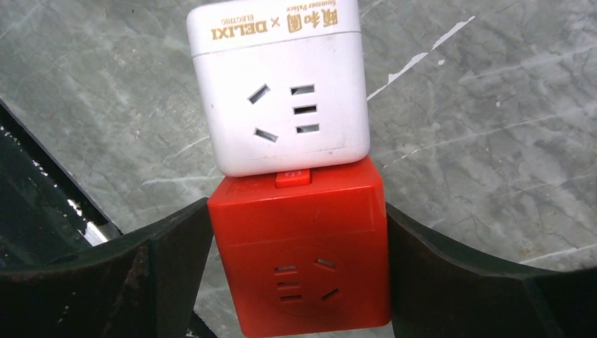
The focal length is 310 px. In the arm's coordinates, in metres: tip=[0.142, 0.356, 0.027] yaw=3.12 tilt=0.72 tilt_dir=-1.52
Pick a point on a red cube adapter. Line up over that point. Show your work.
Red cube adapter: pixel (299, 220)
Spot straight below the gripper: (292, 205)
Gap right in the image ≈ 0.008 m
Gap up in the image ≈ 0.009 m, after correcting for the viewing angle (in raw pixels, the point is below the landing spot)
Image right, in the arm's axes = (cos(yaw), sin(yaw)) = (cos(3.12), sin(3.12)) = (-1.000, 0.022)
Image up, in the arm's axes = (-sin(yaw), cos(yaw)) = (-0.022, -1.000)
Move = gap right × image right + gap up × image up = 0.008 × (-1.000, 0.022) + 0.009 × (-0.022, -1.000) = (-0.008, -0.009) m
Goal = tip + move = (0.142, 0.356) + (-0.008, -0.009) = (0.134, 0.347) m
Distance to move = √((-0.008)² + (-0.009)²) = 0.012 m
Lined up before the move (within 0.02 m)? 0.012 < 0.02, so yes
